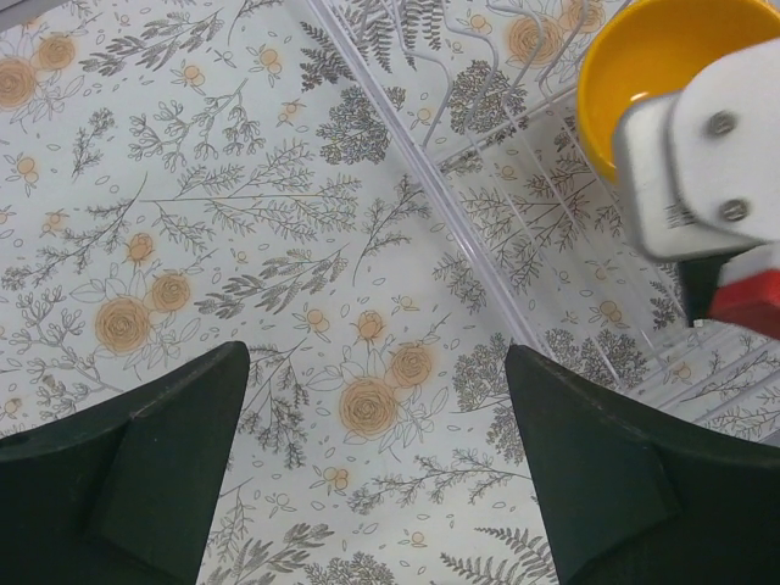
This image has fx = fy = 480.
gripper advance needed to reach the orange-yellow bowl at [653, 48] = 19.5 cm.
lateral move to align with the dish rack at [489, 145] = 7.8 cm to the right.
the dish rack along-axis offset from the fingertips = 21.9 cm.
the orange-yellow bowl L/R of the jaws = Right.
